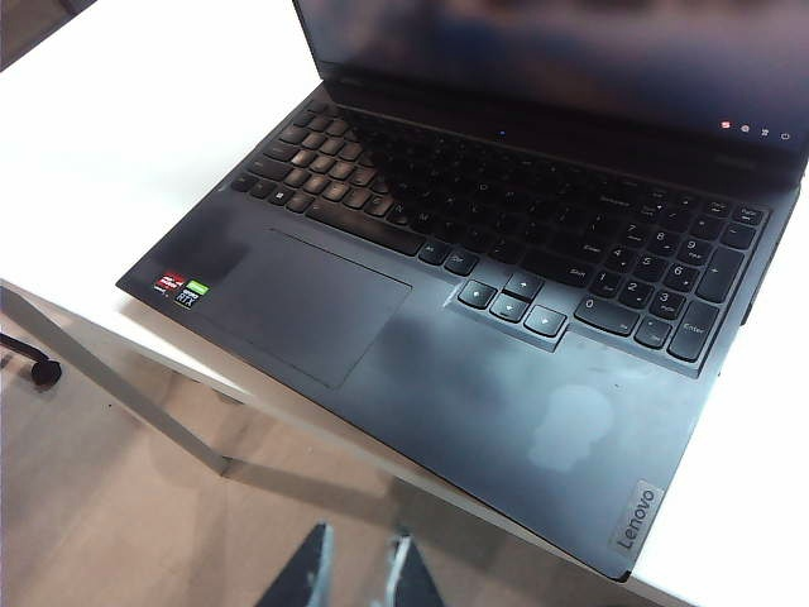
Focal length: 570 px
Q: Sideways adjustment for the laptop at column 480, row 380, in cm?
A: 4.1 right
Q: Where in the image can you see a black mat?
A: not found
Q: Locate the green sticker and estimate the distance from the camera (cm).
A: column 190, row 292, 37.6 cm
Q: The keypad at column 669, row 271, relative to the gripper: left side or right side?
A: right
